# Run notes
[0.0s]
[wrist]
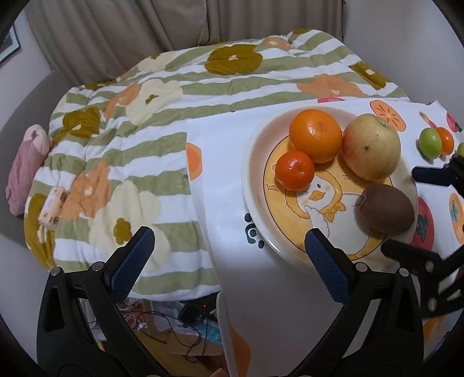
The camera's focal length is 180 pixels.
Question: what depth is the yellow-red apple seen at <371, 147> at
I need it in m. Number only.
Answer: 0.123

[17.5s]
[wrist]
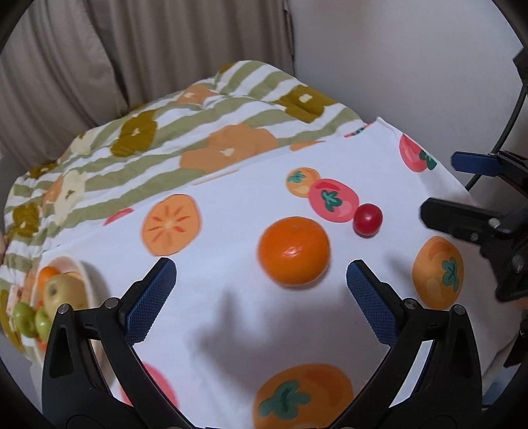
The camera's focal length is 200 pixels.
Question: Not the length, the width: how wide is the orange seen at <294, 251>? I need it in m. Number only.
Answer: 0.058

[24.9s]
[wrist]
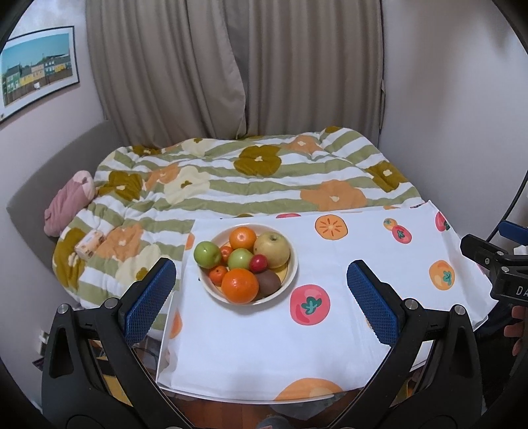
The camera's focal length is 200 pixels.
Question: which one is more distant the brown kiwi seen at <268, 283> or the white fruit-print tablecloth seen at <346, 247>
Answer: white fruit-print tablecloth

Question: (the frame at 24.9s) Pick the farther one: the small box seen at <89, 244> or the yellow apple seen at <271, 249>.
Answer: small box

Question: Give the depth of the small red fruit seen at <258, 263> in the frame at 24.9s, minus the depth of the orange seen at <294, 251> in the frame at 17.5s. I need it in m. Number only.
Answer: 0.200

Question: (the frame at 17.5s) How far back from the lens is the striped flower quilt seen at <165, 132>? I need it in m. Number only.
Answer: 0.633

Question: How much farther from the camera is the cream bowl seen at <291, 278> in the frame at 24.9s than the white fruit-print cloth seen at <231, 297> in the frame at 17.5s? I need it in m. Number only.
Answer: 0.173

